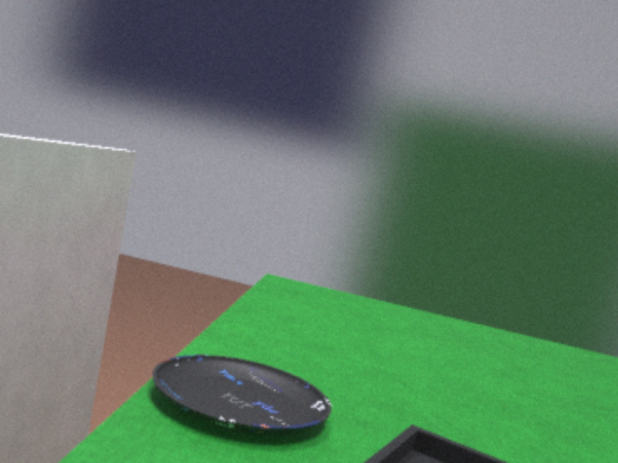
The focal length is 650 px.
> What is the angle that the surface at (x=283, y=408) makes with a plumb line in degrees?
90
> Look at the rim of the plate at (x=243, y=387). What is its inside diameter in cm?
14
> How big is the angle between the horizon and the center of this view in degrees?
5
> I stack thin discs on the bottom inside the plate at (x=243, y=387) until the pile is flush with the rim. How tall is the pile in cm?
1
